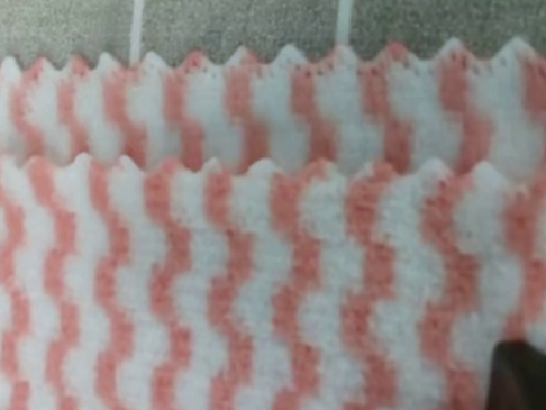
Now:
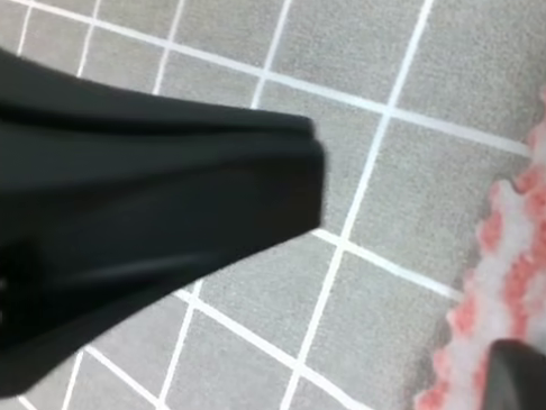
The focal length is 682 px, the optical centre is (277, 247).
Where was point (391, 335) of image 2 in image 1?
out of view
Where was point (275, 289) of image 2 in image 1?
out of view
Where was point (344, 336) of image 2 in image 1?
out of view
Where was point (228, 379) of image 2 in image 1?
out of view
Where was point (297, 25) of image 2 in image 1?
out of view
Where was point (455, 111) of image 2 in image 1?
out of view
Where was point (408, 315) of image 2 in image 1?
out of view
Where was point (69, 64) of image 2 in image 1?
out of view
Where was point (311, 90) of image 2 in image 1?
out of view
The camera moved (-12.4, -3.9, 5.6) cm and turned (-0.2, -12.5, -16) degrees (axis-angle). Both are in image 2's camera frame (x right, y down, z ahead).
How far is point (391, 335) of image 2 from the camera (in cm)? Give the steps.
In image 1: out of view, so can't triangulate
Depth ≈ 18.2 cm
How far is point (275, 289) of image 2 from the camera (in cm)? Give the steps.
In image 1: out of view, so can't triangulate
Depth ≈ 20.7 cm
